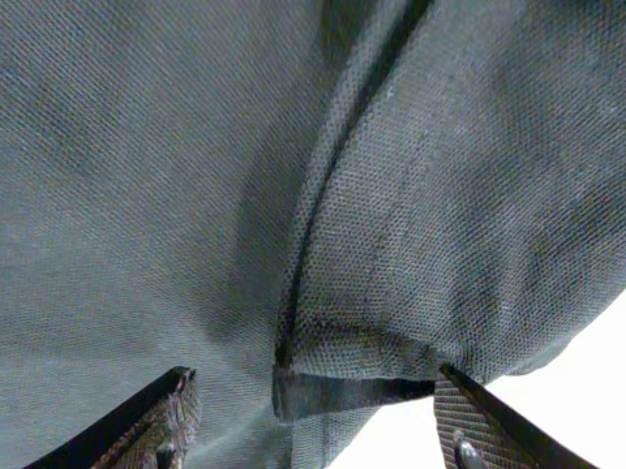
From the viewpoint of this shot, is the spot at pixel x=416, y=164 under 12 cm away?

yep

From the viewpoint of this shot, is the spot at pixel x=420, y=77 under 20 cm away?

yep

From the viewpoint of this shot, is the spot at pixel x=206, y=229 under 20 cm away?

yep

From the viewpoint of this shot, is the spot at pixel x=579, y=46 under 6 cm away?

nope

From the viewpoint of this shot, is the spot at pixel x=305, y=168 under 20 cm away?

yep

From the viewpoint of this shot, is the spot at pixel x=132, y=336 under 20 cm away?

yep

